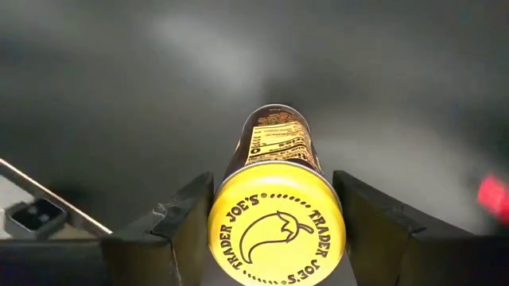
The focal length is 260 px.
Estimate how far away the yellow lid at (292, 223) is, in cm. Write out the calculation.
True span ≈ 4.4 cm
Opposite edges: (208, 223), (343, 223)
Apparent span = 343 - 208 = 135 px
Depth = focal length * true span / apparent span = 260 * 4.4 / 135 = 8.5 cm
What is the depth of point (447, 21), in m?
0.200
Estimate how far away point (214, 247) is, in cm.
8.9
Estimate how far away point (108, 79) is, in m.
0.285
